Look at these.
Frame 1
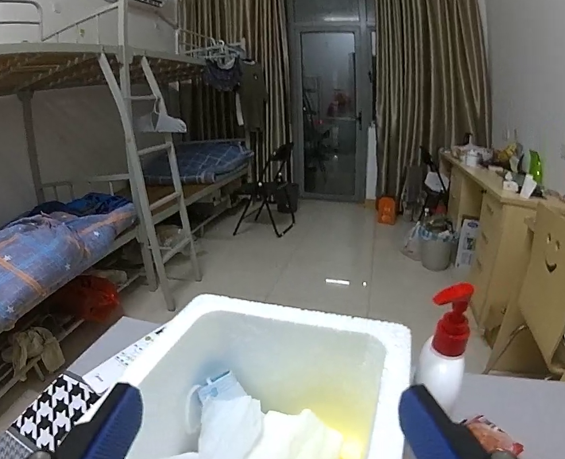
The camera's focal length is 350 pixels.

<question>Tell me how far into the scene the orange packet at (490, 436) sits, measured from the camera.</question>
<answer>0.9 feet.</answer>
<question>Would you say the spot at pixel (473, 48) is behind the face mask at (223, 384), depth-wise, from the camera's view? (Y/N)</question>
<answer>Y.</answer>
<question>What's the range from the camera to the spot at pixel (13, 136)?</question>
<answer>5.9 feet.</answer>
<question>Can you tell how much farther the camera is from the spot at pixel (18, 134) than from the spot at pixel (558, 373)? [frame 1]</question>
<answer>3.7 feet.</answer>
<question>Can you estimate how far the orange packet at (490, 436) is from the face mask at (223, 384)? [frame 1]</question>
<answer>0.9 feet.</answer>
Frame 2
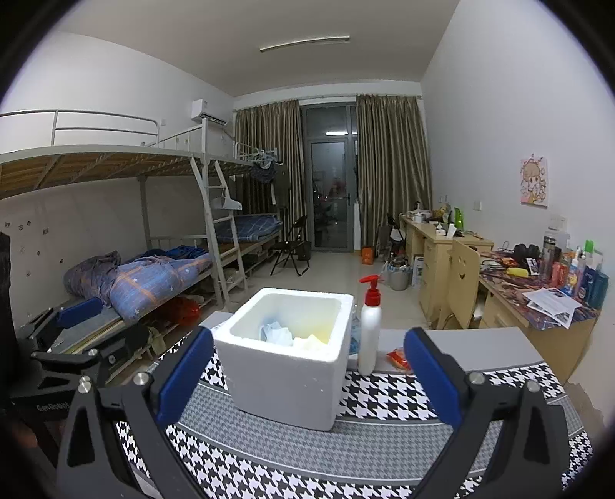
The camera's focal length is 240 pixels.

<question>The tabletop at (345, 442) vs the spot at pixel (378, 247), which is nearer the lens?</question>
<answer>The tabletop at (345, 442).</answer>
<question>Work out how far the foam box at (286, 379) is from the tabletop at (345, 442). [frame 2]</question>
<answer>0.5 feet.</answer>
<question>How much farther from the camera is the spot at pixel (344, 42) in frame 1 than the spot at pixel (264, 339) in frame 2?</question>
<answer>9.4 feet.</answer>
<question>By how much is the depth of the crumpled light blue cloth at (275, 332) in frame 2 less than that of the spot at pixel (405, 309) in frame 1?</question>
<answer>4.8 feet.</answer>
